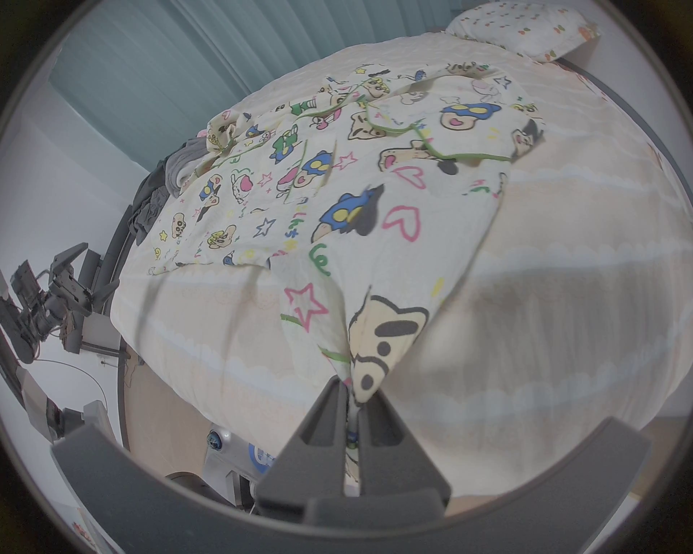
true distance pixel (x=322, y=228) to pixel (x=192, y=331) = 17.6 cm.
true distance pixel (x=218, y=266) to pixel (x=230, y=142) = 31.1 cm.
true distance pixel (x=314, y=255) to pixel (x=240, y=303) = 8.3 cm.
